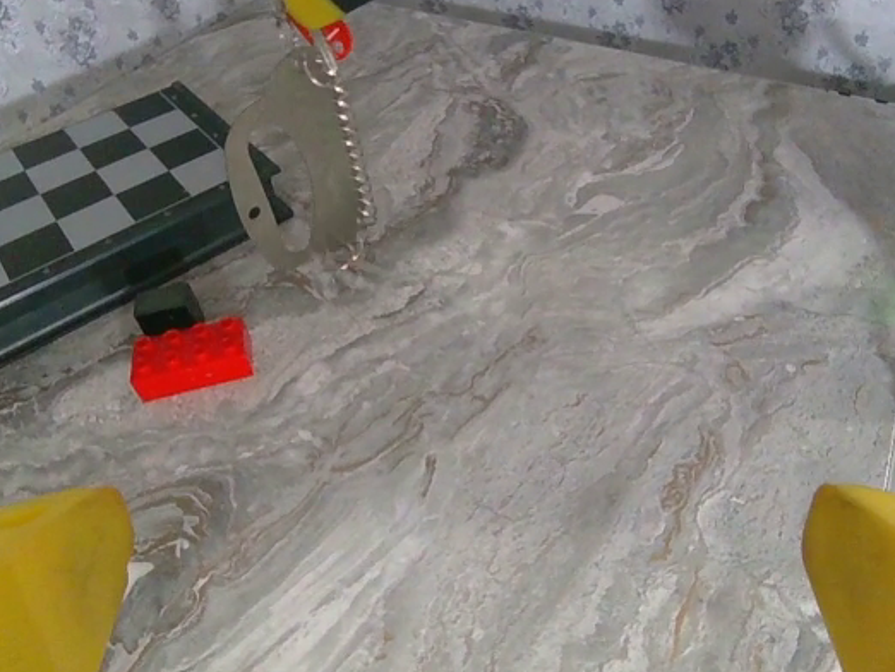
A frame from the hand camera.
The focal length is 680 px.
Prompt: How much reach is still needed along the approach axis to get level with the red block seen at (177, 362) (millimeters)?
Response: 245 millimeters

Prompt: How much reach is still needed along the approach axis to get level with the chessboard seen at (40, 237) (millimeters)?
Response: 325 millimeters

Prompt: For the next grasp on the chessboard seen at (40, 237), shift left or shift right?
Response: left

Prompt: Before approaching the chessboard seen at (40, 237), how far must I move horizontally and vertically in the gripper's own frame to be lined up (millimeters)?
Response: 271 millimeters left, 92 millimeters down

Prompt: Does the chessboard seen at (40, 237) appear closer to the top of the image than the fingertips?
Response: yes

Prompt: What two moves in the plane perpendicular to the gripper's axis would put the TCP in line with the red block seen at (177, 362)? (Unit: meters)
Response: 0.158 meters left, 0.134 meters down

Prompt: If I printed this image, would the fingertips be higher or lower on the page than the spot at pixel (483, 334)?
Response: lower

